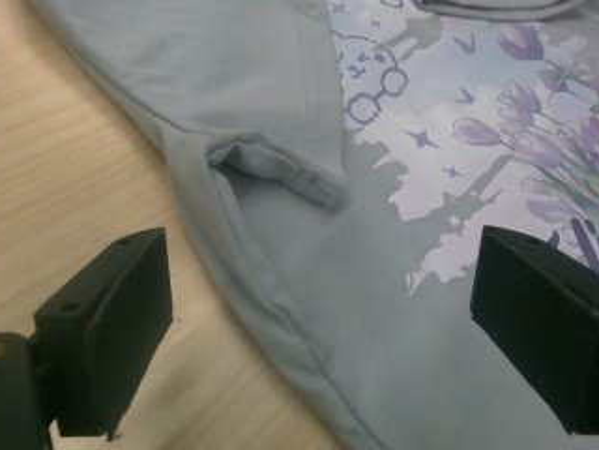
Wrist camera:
- measured depth of the spot at (73, 30): 16.7 cm
- farther-by the spot at (45, 77) vs the spot at (206, 244): 3.7 cm
- distance from camera to the spot at (227, 120): 17.0 cm
- less depth (the spot at (163, 75) vs the spot at (453, 383)): the spot at (453, 383)
- depth at the spot at (289, 44): 20.7 cm
- spatial distance the spot at (45, 77) to the spot at (73, 30): 2.6 cm
